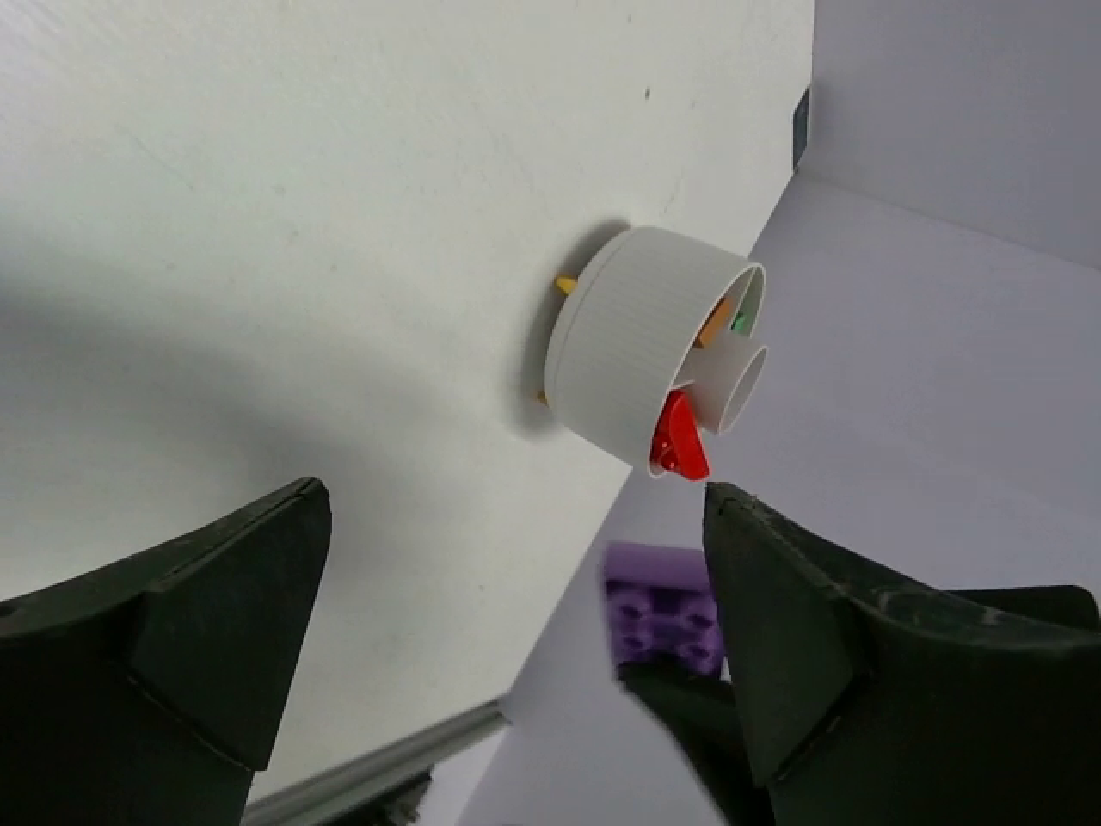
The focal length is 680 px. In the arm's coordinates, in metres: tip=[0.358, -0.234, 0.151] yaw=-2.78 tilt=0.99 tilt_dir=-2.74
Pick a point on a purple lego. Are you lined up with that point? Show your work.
Purple lego: pixel (663, 615)
Where the gripper would land if lowered vertically: (147, 289)
Gap right in the picture: about 0.008 m
Gap up in the picture: about -0.028 m
Picture right, in the arm's axes = (cos(yaw), sin(yaw)) = (cos(-2.78), sin(-2.78)) = (-0.935, -0.354)
Picture up, in the arm's axes = (-sin(yaw), cos(yaw)) = (0.354, -0.935)
Move = gap right * picture right + gap up * picture up = 0.008 * (-0.935, -0.354) + (-0.028) * (0.354, -0.935) = (-0.017, 0.023) m
Goal = tip + move = (0.358, -0.234) + (-0.017, 0.023) = (0.341, -0.211) m
Length of the move = sqrt((-0.017)^2 + 0.023^2) = 0.029 m
Lined up (within 0.02 m)? 0.029 >= 0.02, so no
